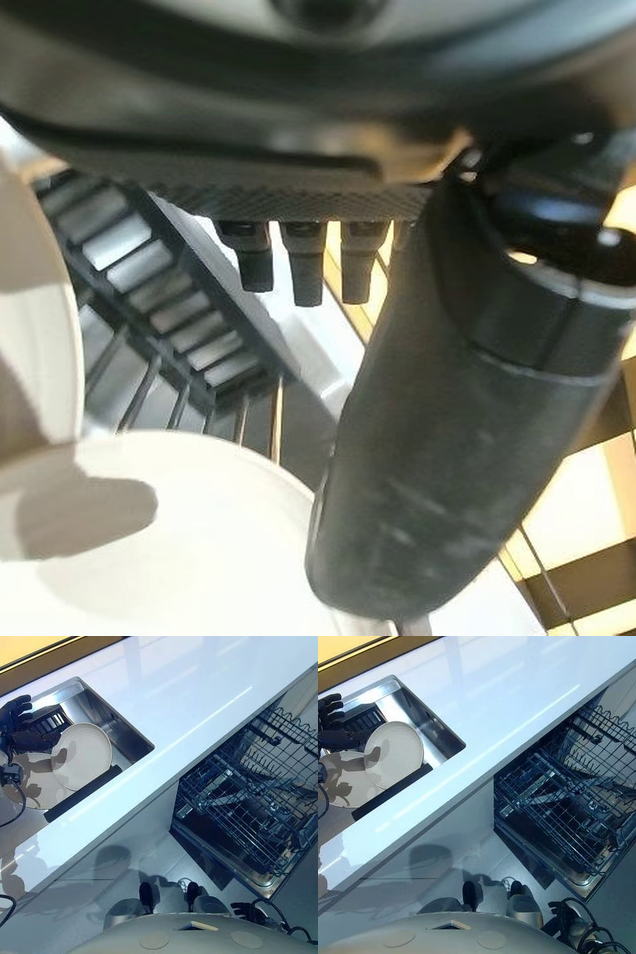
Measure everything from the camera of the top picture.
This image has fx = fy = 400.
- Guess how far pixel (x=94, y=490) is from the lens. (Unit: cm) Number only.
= 17.2
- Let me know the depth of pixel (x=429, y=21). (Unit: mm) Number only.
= 41
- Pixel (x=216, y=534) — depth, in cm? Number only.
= 19.2
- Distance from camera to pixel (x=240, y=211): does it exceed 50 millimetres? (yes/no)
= yes
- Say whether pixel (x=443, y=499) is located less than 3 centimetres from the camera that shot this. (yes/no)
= no
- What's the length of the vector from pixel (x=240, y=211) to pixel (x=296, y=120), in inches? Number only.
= 1.9
